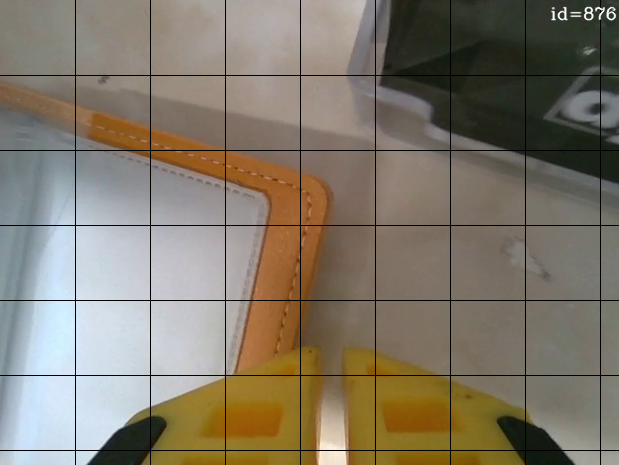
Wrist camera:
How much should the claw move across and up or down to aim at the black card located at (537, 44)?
27 millimeters to the right and 65 millimeters up should do it.
